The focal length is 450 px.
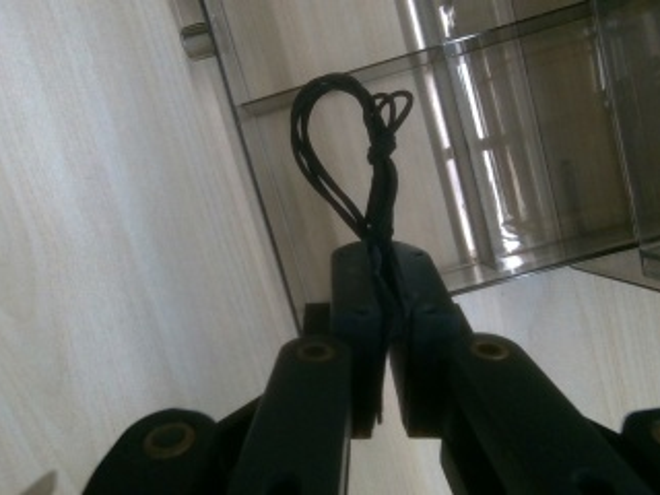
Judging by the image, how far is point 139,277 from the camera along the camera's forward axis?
0.166 metres

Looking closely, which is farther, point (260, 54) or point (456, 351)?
point (260, 54)

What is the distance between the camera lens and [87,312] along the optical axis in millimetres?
168

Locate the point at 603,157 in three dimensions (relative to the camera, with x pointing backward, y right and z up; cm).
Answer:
(-15.7, 9.7, 3.2)

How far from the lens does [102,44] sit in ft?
0.506

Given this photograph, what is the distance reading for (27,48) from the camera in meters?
0.154

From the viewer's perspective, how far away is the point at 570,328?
0.555ft

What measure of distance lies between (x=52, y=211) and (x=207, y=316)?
0.221 ft

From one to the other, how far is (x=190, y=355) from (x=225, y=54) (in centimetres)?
11.0

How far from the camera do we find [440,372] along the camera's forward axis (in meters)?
0.075

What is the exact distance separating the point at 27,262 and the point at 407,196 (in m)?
0.141

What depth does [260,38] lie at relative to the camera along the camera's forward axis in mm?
152

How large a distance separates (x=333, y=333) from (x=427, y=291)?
0.74 inches

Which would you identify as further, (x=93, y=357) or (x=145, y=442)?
(x=93, y=357)

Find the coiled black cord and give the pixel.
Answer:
(353, 155)

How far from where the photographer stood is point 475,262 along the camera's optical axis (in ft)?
0.537

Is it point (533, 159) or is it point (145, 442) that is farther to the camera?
point (533, 159)

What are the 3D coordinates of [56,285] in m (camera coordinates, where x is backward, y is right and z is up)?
(-0.166, -0.101, -0.014)
